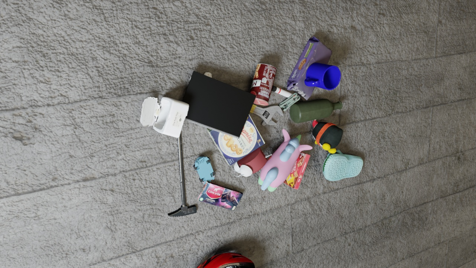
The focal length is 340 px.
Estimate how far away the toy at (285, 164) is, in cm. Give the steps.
Opposite edges: (300, 135), (258, 184)
Real size ≈ 22.0 cm
Size in pixels = sqrt((300 - 258)^2 + (184 - 135)^2) = 65 px
Distance = focal length * real size / size in pixels = 340 * 22.0 / 65 = 115.1 cm
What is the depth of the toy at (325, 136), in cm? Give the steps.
Opposite edges: (331, 122), (331, 153)
Real size ≈ 11.5 cm
Size in pixels = 153 - 122 = 31 px
Distance = focal length * real size / size in pixels = 340 * 11.5 / 31 = 126.1 cm
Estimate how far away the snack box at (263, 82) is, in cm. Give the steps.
Opposite edges: (267, 64), (257, 105)
Real size ≈ 13.7 cm
Size in pixels = sqrt((267 - 257)^2 + (105 - 64)^2) = 42 px
Distance = focal length * real size / size in pixels = 340 * 13.7 / 42 = 110.9 cm
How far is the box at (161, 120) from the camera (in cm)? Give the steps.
Opposite edges: (141, 107), (184, 119)
Real size ≈ 12.9 cm
Size in pixels = sqrt((184 - 141)^2 + (119 - 107)^2) = 45 px
Distance = focal length * real size / size in pixels = 340 * 12.9 / 45 = 97.5 cm
